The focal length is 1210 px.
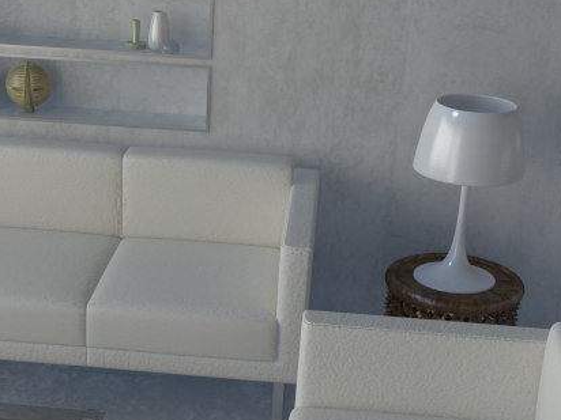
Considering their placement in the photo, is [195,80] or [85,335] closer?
[85,335]

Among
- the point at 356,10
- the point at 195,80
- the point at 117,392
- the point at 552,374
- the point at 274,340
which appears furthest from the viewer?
the point at 195,80

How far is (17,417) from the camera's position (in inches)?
127

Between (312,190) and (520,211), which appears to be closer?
(312,190)

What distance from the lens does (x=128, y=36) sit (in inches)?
172

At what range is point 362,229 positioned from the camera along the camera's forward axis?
4314mm

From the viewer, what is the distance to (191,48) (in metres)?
4.31

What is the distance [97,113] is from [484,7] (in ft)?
4.58

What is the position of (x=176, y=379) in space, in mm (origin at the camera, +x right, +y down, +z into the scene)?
(-341, 558, 3923)

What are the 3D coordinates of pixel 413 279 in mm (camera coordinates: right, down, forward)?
(432, 228, 3960)

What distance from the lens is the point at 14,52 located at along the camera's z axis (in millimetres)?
4183

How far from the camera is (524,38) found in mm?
4074

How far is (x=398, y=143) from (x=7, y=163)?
133 cm

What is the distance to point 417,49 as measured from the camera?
4106 mm

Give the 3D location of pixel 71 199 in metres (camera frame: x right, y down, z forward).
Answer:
(-0.71, -0.04, 4.08)

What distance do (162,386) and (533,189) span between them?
4.75 ft

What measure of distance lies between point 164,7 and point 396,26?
0.83 metres

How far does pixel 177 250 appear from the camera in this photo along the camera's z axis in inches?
157

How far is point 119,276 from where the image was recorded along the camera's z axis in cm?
375

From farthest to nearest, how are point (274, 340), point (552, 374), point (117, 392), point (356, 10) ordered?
point (356, 10)
point (117, 392)
point (274, 340)
point (552, 374)

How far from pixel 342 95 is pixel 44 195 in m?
1.07

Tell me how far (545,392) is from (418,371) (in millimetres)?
315

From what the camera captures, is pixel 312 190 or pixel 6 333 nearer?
pixel 6 333
